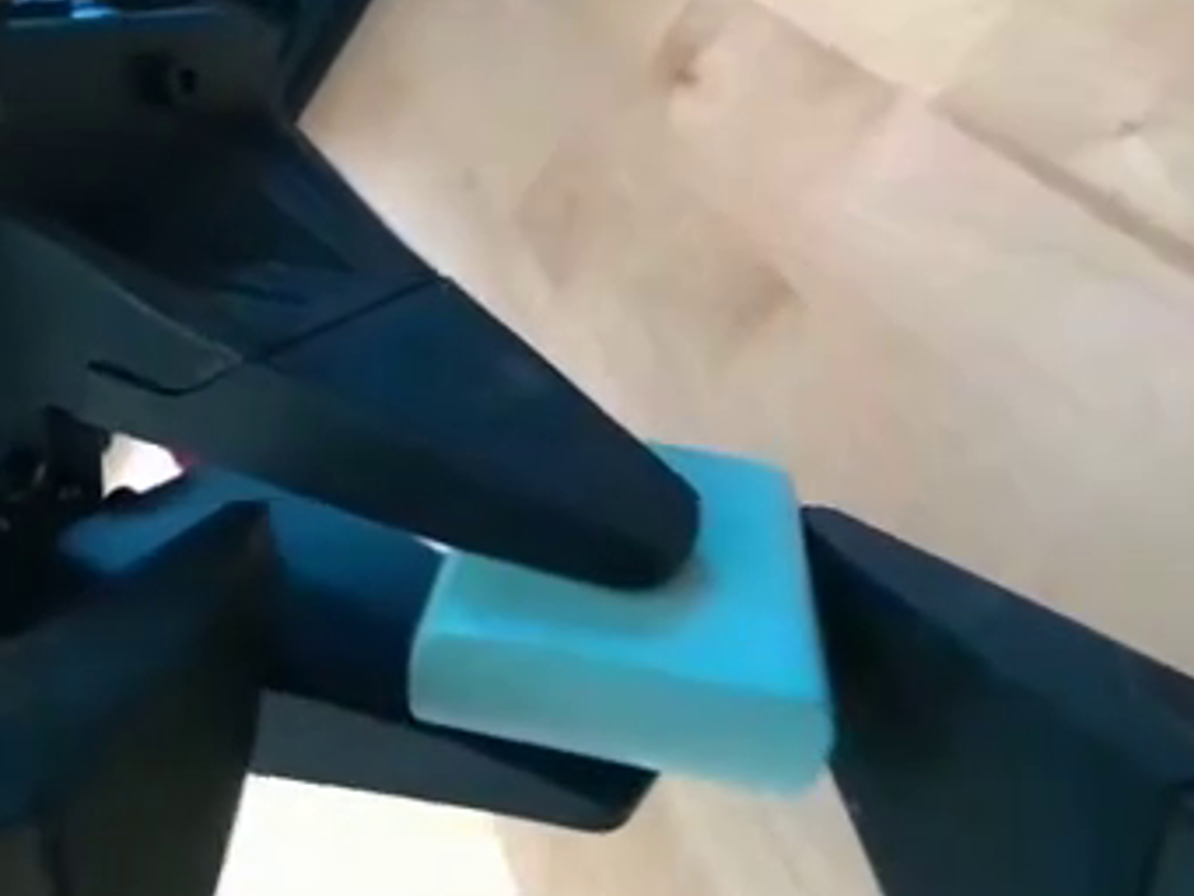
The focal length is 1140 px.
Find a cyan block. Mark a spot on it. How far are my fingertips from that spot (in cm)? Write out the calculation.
Where the fingertips would meet: at (551, 556), depth ≈ 11.0 cm
Cyan block: at (667, 680), depth ≈ 8.2 cm
Forward = object depth − fingertip depth = 8.2 − 11.0 = -2.8 cm
Right of the fingertips ≈ 0.6 cm
Down from the fingertips ≈ 0.4 cm
Total distance = √(forward² + right² + down²) = √((-2.8)² + 0.6² + 0.4²) = 2.9 cm
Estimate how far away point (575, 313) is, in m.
0.316
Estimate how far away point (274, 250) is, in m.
0.110
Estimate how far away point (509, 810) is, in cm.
9.5
